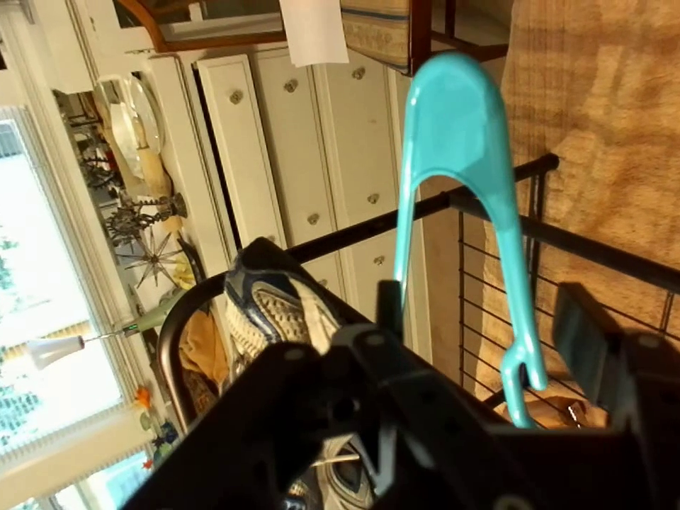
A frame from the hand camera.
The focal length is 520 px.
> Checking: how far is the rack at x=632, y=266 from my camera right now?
It's about 32 centimetres away.
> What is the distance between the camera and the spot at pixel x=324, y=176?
Approximately 179 centimetres.
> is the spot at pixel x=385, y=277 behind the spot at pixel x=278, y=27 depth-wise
yep
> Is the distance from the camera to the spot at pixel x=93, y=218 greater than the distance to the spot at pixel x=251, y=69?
yep
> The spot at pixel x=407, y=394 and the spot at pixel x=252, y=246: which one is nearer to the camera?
the spot at pixel x=407, y=394
